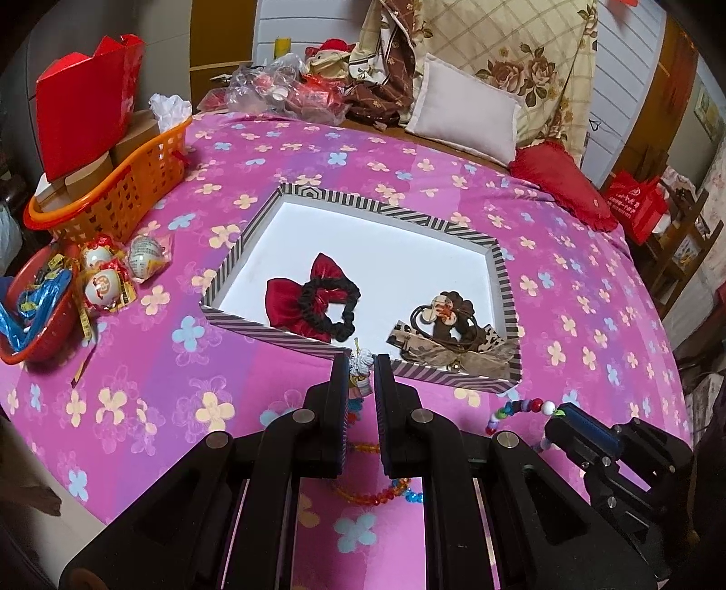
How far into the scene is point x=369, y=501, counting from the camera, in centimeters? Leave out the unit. 18.8
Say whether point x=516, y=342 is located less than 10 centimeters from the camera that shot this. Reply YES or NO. NO.
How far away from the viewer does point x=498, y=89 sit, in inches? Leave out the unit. 29.8
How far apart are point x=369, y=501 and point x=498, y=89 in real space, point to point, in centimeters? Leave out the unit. 124.3
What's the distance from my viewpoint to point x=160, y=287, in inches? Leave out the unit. 10.9
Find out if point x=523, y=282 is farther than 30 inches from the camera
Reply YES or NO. NO.
